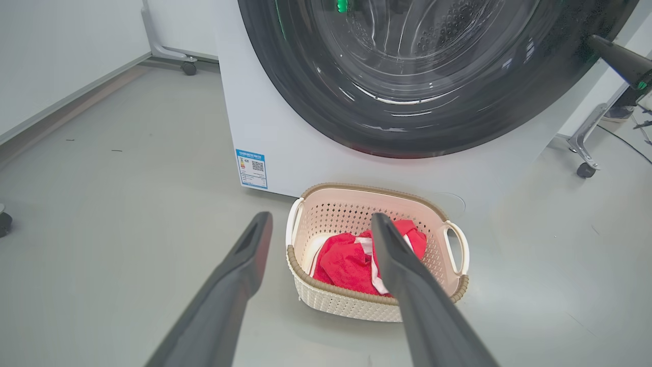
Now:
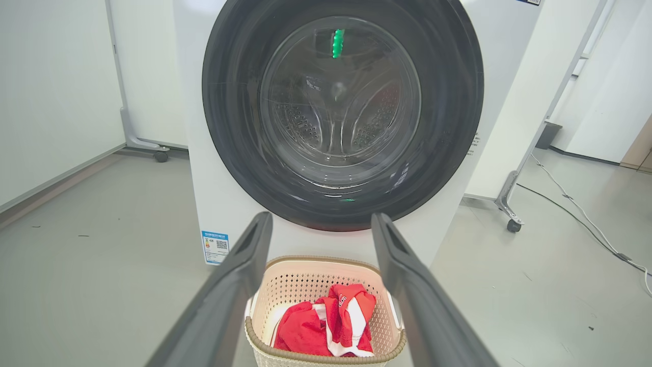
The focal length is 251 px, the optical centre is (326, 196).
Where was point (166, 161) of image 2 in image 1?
[195, 74]
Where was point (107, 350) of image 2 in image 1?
[149, 264]
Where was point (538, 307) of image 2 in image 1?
[602, 262]
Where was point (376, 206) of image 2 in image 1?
[446, 127]
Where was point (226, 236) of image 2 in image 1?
[262, 157]
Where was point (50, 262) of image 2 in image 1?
[88, 176]
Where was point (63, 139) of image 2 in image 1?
[84, 45]
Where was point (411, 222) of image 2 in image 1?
[486, 154]
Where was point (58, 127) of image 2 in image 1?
[77, 30]
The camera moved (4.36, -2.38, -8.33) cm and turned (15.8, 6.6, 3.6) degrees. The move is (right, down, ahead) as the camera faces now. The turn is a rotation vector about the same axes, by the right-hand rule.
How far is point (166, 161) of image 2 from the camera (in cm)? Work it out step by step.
In image 1: (195, 74)
Lens distortion: small
With the camera's turn undone = (195, 74) rotated by (-15.8, -6.6, -3.6) degrees = (164, 155)
Shift in y = 155 - 161 = -6 px, too small to triangulate
Depth ~ 125.0 cm
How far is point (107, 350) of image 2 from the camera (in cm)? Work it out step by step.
In image 1: (149, 264)
Lens distortion: too large to triangulate
Depth ~ 47.6 cm
